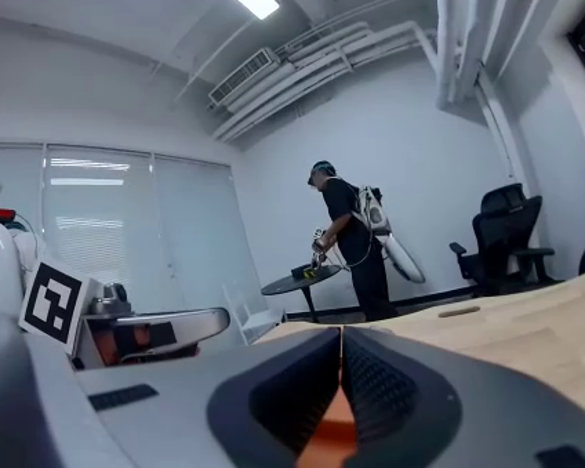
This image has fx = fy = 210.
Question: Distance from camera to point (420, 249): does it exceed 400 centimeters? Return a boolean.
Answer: false

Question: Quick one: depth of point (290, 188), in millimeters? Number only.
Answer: 2526

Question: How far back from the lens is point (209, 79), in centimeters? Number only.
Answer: 226.8

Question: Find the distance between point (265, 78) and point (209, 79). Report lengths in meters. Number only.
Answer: 0.877

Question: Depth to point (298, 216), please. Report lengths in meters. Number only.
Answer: 2.492

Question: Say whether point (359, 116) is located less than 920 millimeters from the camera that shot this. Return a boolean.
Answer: false

